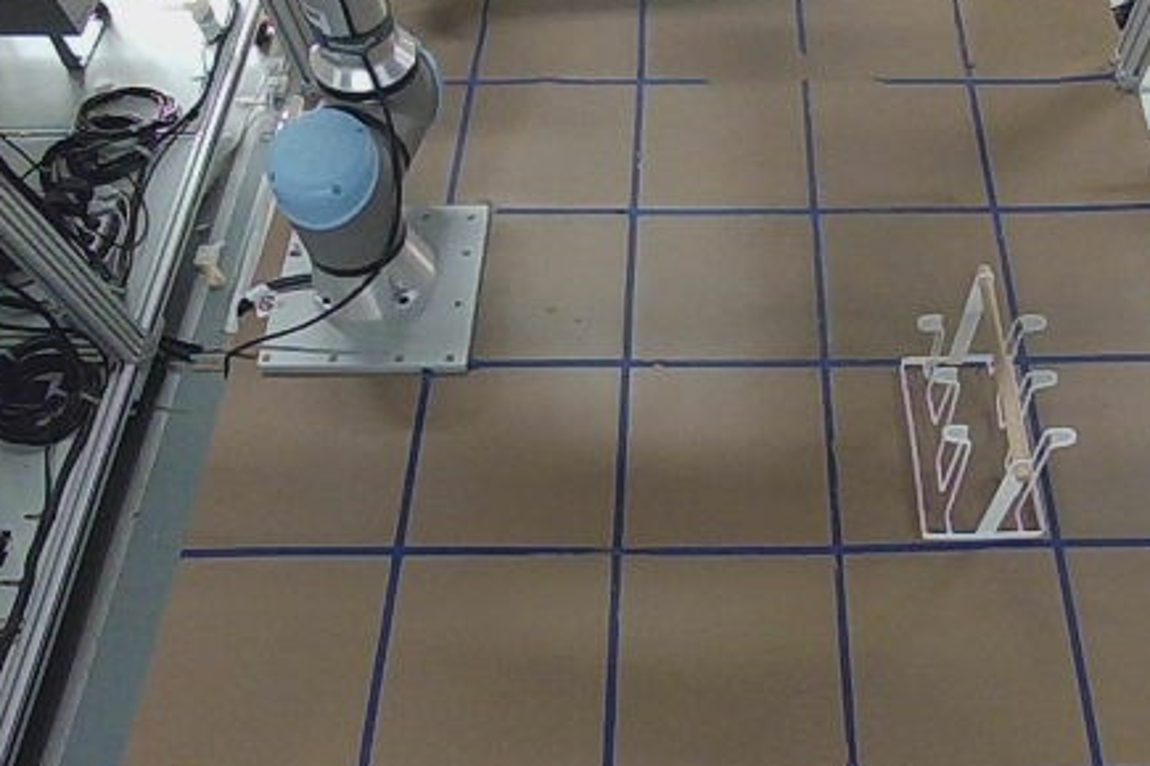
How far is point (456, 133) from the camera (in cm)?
136.9
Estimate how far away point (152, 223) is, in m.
2.131
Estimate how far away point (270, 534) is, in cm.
107.1
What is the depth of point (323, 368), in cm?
117.7
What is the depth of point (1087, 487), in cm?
109.2
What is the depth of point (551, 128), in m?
1.371
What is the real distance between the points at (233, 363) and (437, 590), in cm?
40.7
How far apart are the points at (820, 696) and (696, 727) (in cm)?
12.8
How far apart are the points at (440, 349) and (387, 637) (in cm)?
35.0
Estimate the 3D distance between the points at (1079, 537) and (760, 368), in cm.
40.9
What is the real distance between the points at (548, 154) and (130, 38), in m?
1.760
